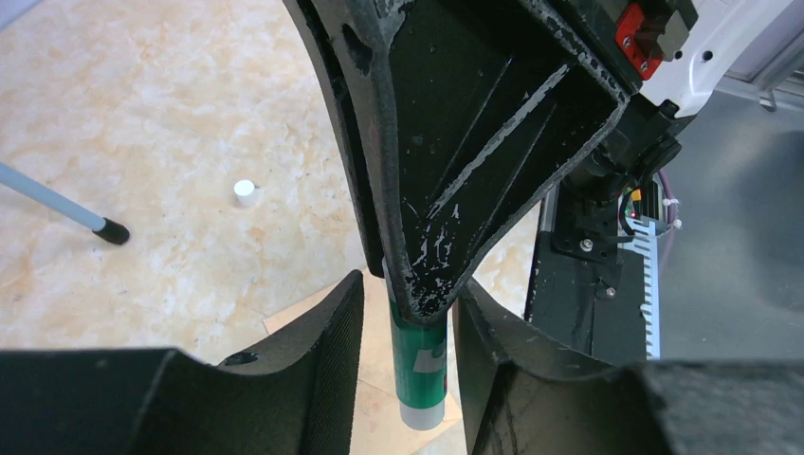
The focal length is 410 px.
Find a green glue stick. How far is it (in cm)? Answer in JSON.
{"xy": [417, 340], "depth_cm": 12.7}
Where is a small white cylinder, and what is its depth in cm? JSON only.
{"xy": [246, 193], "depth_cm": 41.2}
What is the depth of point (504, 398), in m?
0.068
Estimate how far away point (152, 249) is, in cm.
39.0
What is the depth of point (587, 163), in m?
0.421
